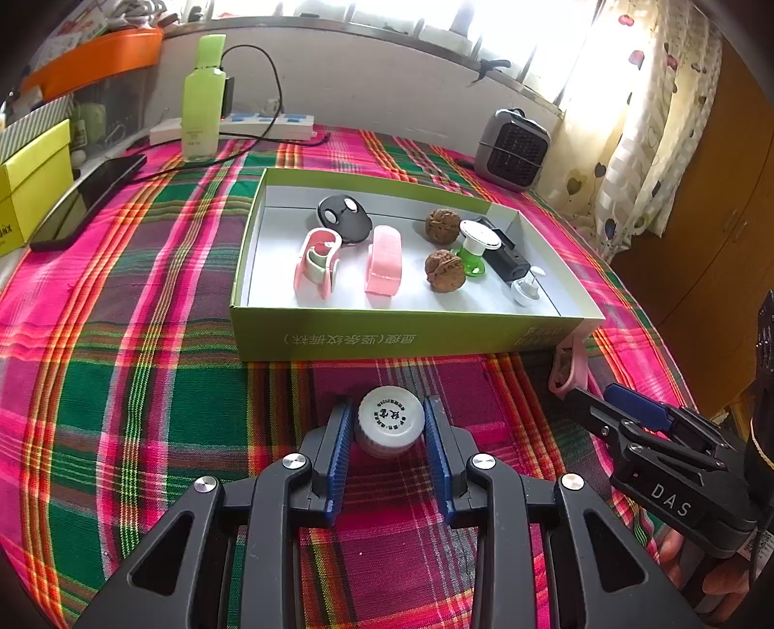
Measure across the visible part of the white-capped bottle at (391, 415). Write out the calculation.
Physical span ~ 2.9 cm
Opposite edges: (387, 457), (394, 386)
Span in the image = sqrt((394 - 387)**2 + (457 - 386)**2) = 71 px
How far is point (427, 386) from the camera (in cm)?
14.7
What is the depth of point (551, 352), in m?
0.192
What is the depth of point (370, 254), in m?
0.177
